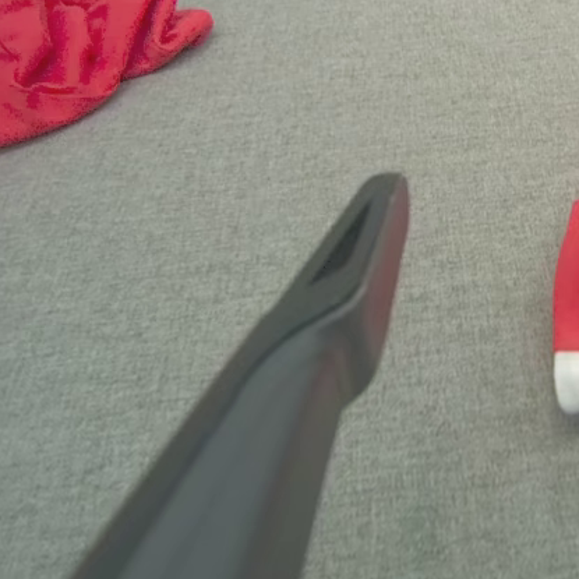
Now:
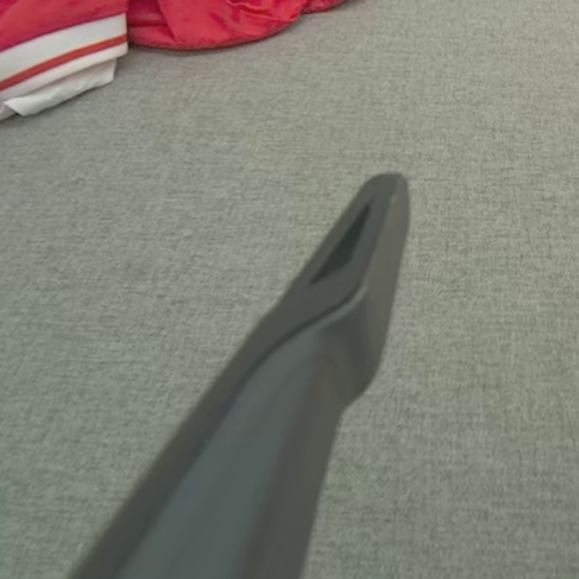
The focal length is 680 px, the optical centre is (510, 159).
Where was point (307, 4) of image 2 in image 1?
[127, 69]
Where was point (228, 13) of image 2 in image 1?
[21, 99]
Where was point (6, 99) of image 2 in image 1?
out of view
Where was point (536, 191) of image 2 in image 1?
[401, 290]
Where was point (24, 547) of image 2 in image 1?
out of view
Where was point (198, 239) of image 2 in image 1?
out of view
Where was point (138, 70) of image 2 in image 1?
out of view
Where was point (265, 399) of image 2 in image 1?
on the gripper
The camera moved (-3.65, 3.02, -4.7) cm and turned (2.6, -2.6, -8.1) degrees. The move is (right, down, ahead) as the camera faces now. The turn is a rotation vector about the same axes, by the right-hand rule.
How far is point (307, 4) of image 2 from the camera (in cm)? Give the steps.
Match in image 1: (127, 69)
Lens distortion: small
Without the rotation = (127, 69) rotated by (-2.6, 2.6, 8.1) degrees = (183, 53)
Shift in x = 183 - 307 = -124 px
Pixels from centre = 183 - 510 = -327 px
Depth = (focal length * move right - pixels from centre * move ahead) / shift = (680 * (-3.65) - (-327) * (-4.7)) / (-124) = (-2482 - 1536.9) / (-124) = -4018.9 / (-124) = 32.4 cm
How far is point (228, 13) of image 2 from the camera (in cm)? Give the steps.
Match in image 1: (21, 99)
Lens distortion: too large to triangulate
Estimated depth: about 29.8 cm
